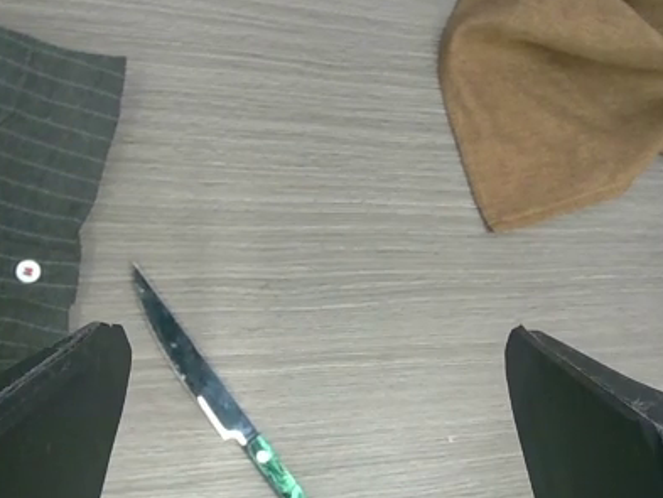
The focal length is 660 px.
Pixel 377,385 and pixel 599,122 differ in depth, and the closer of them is pixel 377,385.
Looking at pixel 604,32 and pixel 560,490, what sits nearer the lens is pixel 560,490.
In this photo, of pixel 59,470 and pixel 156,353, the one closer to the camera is pixel 59,470.
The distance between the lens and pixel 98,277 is fifteen inches.
